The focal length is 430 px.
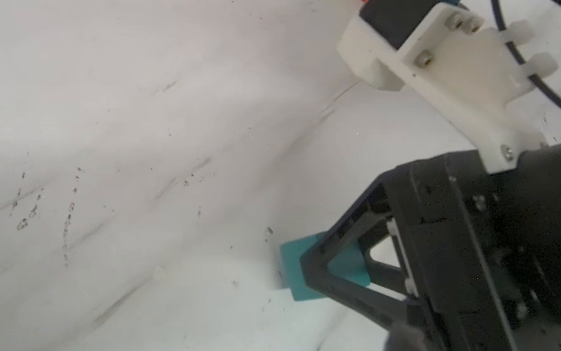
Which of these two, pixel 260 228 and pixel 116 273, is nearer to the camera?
pixel 116 273

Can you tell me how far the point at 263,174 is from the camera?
0.949ft

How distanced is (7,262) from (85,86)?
0.101 metres

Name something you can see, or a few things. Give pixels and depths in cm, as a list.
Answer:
- teal cube (295, 271): 25.2 cm

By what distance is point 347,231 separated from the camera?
21.2cm

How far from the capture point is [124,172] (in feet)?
0.773

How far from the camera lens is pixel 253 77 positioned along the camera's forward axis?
30.9 cm

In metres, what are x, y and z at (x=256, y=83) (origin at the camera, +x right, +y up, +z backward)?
(-0.019, 0.062, -0.310)

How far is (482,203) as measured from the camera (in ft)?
0.553

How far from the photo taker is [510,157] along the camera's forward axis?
18.1cm

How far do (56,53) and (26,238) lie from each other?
0.104 m

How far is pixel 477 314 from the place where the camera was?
0.161 meters

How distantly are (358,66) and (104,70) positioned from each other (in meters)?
0.148

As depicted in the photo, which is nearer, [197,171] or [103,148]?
[103,148]

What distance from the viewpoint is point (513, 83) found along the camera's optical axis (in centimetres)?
18.8

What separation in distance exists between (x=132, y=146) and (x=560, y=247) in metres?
0.192

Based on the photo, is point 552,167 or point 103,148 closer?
point 552,167

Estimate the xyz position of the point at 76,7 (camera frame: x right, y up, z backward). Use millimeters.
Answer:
(-131, 100, -246)
